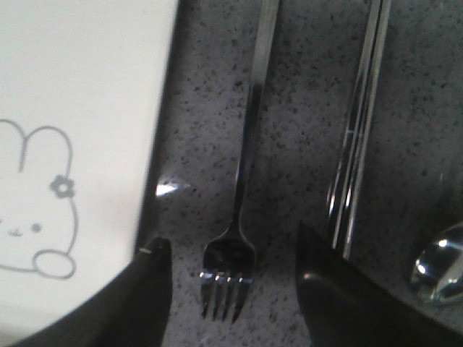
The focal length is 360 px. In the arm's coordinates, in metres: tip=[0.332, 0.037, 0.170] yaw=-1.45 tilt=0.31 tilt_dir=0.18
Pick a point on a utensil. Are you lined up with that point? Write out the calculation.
Utensil: pixel (228, 260)
Where the gripper would land: (239, 224)
Gap right in the image ≈ -0.006 m
Gap up in the image ≈ -0.017 m
Image right, in the arm's axes = (cos(yaw), sin(yaw)) = (cos(-1.45), sin(-1.45)) = (0.121, -0.993)
Image up, in the arm's axes = (-sin(yaw), cos(yaw)) = (0.993, 0.121)
Move = gap right × image right + gap up × image up = -0.006 × (0.121, -0.993) + (-0.017) × (0.993, 0.121) = (-0.018, 0.004) m
Target = tip + move = (0.332, 0.037) + (-0.018, 0.004) = (0.314, 0.041) m
Length of the move = √((-0.018)² + 0.004²) = 0.018 m
Lined up (within 0.02 m)? 0.018 < 0.02, so yes
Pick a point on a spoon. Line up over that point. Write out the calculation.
Spoon: pixel (436, 281)
Where the gripper would land: (239, 224)
Gap right in the image ≈ 0.094 m
Gap up in the image ≈ -0.030 m
Image right, in the arm's axes = (cos(yaw), sin(yaw)) = (cos(-1.45), sin(-1.45)) = (0.121, -0.993)
Image up, in the arm's axes = (-sin(yaw), cos(yaw)) = (0.993, 0.121)
Move = gap right × image right + gap up × image up = 0.094 × (0.121, -0.993) + (-0.030) × (0.993, 0.121) = (-0.018, -0.097) m
Target = tip + move = (0.332, 0.037) + (-0.018, -0.097) = (0.314, -0.060) m
Length of the move = √((-0.018)² + (-0.097)²) = 0.099 m
Lined up to begin with (within 0.02 m)? 0.099 ≥ 0.02, so no
